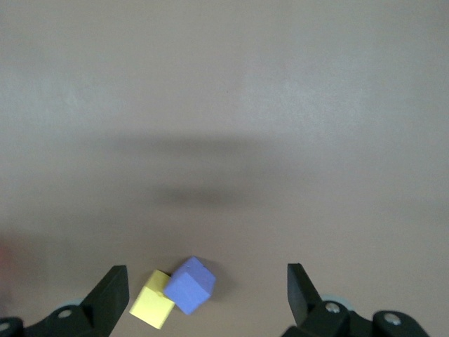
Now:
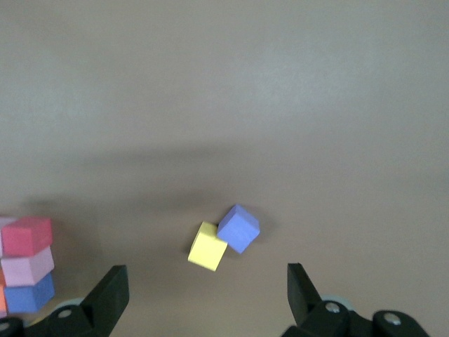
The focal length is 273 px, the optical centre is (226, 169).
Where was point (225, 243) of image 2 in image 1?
[172, 302]
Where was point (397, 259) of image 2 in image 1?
out of view
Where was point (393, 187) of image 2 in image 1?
[370, 260]
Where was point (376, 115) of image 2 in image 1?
[356, 179]
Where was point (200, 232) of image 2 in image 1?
[147, 286]
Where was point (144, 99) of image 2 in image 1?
[104, 133]
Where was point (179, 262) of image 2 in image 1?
[128, 310]
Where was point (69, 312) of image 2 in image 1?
on the gripper
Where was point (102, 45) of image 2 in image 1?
[64, 72]
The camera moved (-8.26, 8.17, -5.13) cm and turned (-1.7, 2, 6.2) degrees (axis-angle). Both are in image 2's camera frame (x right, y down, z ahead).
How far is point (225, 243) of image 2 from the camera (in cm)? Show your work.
Match in image 1: (172, 302)
Lens distortion: small
With the camera's turn undone = (172, 302) rotated by (1.7, -2, -6.2) degrees = (177, 298)
Parallax in y = 298 − 243 = 55 px
Pixels from centre = 298 − 169 = 129 px
Depth = (focal length × move down − pixels from centre × move ahead) ÷ parallax = (273 × 8.17 − 129 × (-5.13)) ÷ 55 = (2230.41 − (-661.77)) ÷ 55 = 2892.18 ÷ 55 = 52.6 cm
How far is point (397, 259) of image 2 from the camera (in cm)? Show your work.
Match in image 1: out of view, so can't triangulate
Depth by eye ≈ 56.3 cm
